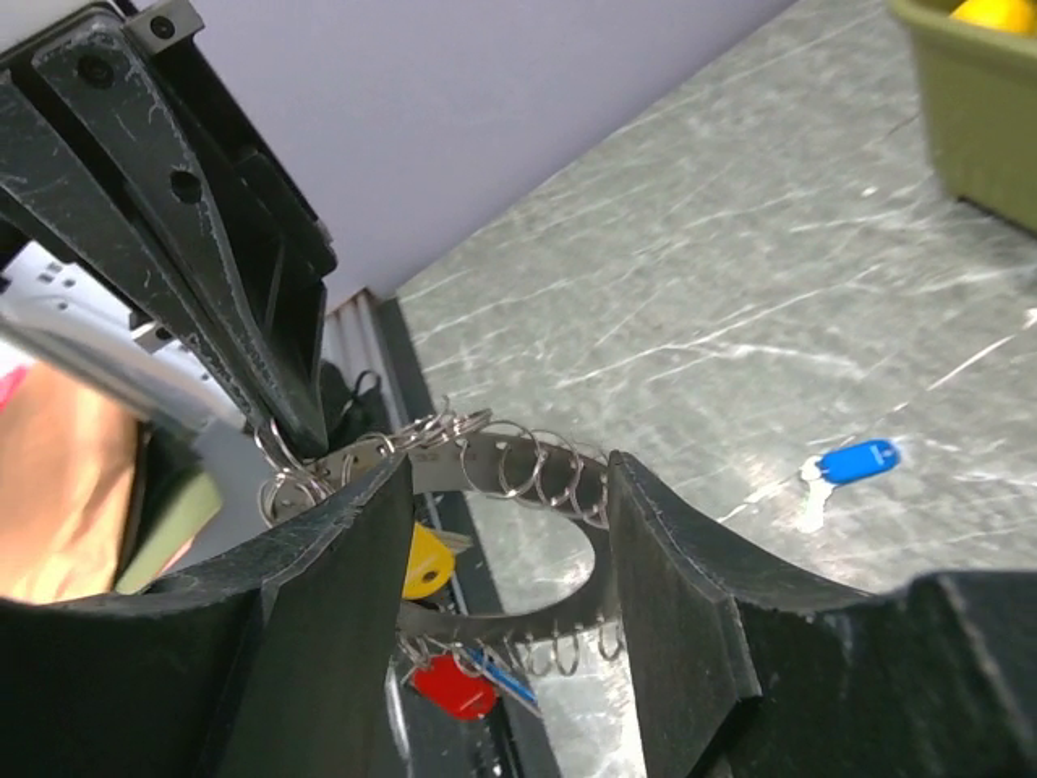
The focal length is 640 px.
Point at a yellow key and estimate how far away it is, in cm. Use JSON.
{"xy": [430, 566], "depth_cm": 19.6}
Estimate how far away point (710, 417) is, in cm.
48.6
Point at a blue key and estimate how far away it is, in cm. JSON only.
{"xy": [872, 457], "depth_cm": 40.6}
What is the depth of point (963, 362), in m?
0.416
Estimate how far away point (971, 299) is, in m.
0.438
